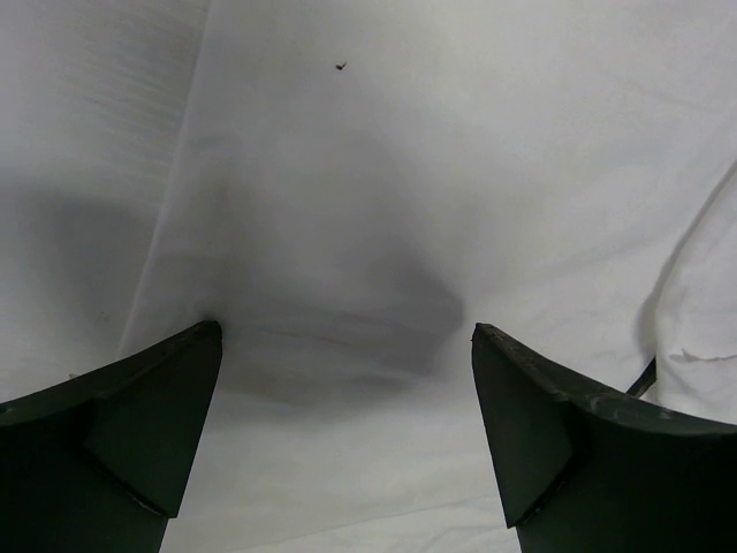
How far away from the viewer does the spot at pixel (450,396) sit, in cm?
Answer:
18.3
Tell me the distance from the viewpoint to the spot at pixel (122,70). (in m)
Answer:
0.105
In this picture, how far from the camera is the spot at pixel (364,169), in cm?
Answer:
12.7
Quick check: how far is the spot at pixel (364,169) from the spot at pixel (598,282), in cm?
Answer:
9.6
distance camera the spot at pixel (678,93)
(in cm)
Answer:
12.7
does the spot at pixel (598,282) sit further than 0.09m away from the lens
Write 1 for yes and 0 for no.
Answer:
1
